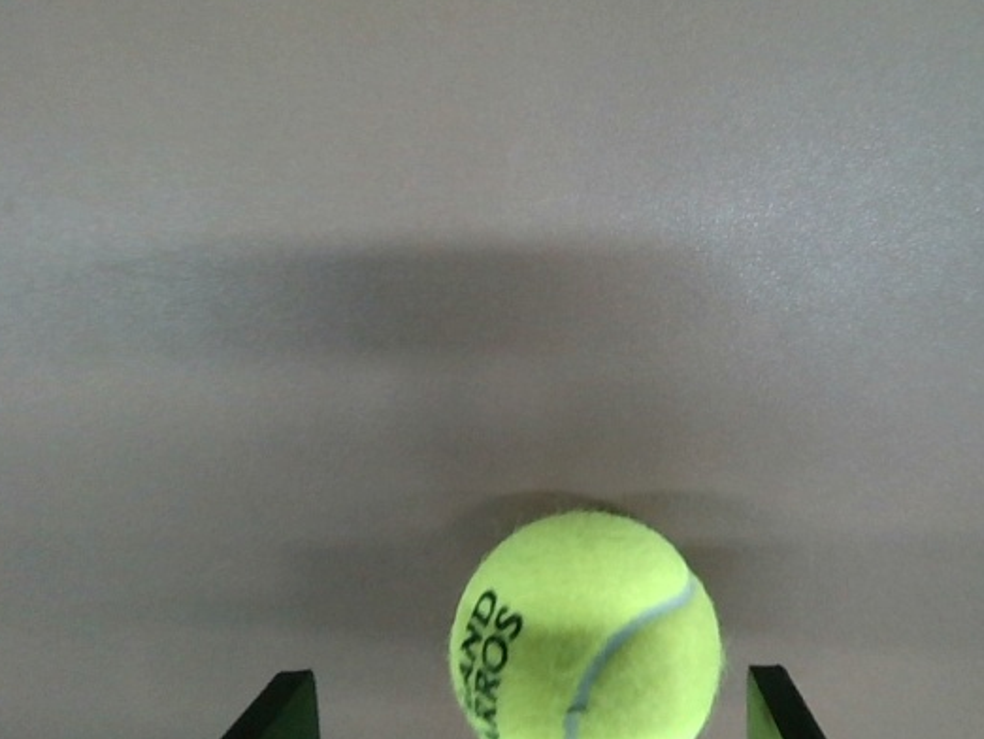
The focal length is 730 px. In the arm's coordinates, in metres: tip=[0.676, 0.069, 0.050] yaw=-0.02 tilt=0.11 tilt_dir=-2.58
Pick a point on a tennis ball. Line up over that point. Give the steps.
Tennis ball: at (587, 649)
Spot straight below the gripper: (533, 681)
Gap right in the picture ≈ 0.014 m
Gap up in the picture ≈ 0.015 m
Picture right, in the arm's axes = (cos(yaw), sin(yaw)) = (cos(-0.02), sin(-0.02)) = (1.000, -0.020)
Picture up, in the arm's axes = (-sin(yaw), cos(yaw)) = (0.020, 1.000)
Move = gap right × picture right + gap up × picture up = 0.014 × (1.000, -0.020) + 0.015 × (0.020, 1.000) = (0.014, 0.015) m
Target = tip + move = (0.676, 0.069) + (0.014, 0.015) = (0.690, 0.084) m
Length of the move = √(0.014² + 0.015²) = 0.021 m
Lined up before moving (within 0.02 m)? 0.021 ≥ 0.02, so no
